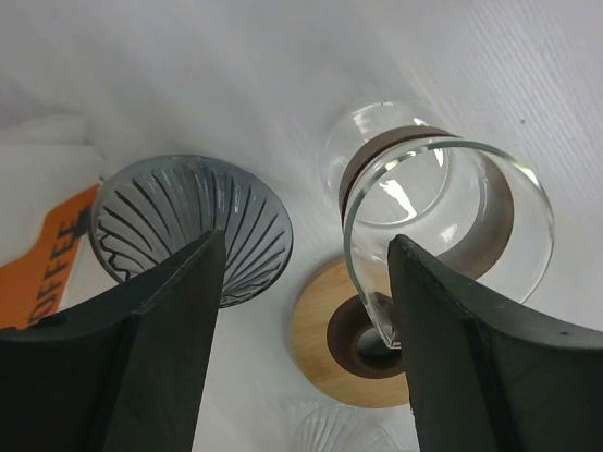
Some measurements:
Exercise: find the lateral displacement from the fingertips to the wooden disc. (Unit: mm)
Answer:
15 millimeters to the right to line up with the wooden disc.
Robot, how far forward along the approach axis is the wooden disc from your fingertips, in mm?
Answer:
Approximately 50 millimeters.
